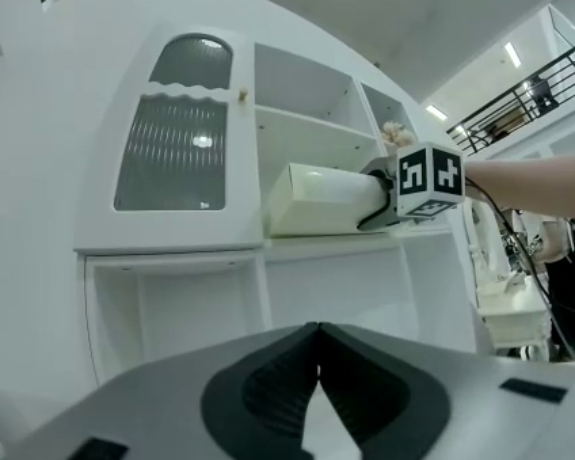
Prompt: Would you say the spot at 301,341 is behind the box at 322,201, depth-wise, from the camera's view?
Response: no

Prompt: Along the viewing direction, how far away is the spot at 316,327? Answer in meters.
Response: ~0.102 m

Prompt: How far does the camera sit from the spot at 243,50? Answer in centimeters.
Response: ~42.8 cm

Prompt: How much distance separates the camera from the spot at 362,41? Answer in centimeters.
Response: ~288.9 cm

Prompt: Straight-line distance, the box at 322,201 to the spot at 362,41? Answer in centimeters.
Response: ~465.2 cm

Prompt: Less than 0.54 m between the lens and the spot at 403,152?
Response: yes

